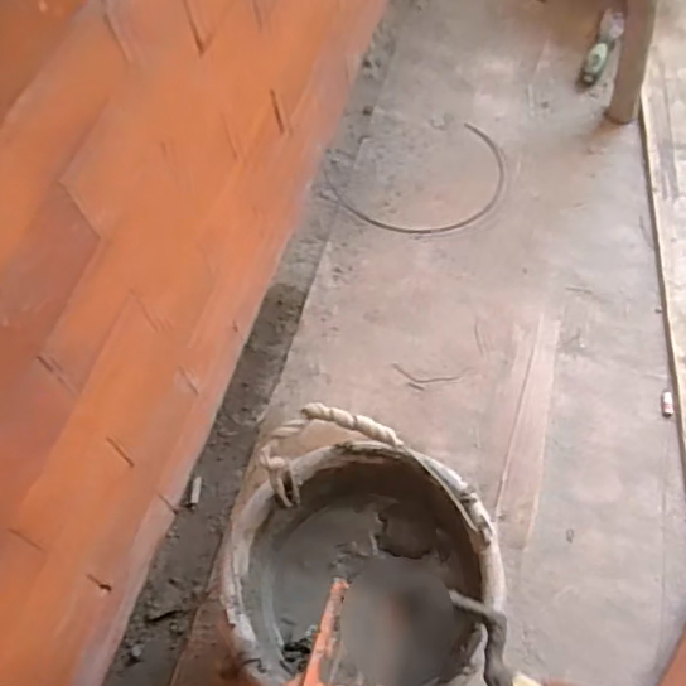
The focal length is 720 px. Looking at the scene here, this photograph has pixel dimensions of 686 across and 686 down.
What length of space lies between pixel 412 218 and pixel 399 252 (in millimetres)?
61

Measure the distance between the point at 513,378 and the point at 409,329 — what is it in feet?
0.51

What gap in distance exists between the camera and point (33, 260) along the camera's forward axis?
60.3cm

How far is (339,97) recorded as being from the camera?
1.19 metres

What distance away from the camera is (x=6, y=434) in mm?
592

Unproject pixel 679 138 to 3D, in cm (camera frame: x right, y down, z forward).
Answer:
(50.4, -29.7, 108.5)

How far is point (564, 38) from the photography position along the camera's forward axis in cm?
124.0

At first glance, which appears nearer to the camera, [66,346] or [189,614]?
[66,346]

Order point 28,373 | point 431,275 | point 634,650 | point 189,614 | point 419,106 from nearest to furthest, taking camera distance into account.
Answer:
point 28,373, point 634,650, point 189,614, point 431,275, point 419,106

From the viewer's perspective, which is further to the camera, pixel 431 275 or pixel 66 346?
pixel 431 275

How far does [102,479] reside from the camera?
2.344ft

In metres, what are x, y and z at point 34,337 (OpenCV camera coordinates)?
(-0.221, 0.006, 0.610)

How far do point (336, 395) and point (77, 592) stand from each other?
0.37m

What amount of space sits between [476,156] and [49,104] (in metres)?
0.65

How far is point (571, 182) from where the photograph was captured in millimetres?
1075

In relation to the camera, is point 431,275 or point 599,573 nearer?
point 599,573

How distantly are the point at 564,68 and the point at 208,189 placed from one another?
0.66m

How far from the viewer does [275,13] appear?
3.049ft

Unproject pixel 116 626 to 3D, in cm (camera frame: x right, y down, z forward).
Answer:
(-23.5, 30.4, 77.8)

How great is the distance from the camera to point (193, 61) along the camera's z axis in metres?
0.78

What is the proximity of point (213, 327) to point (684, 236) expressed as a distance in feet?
2.08

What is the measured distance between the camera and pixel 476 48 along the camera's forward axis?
1239 mm

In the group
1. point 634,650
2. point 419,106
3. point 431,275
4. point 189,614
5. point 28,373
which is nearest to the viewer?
point 28,373
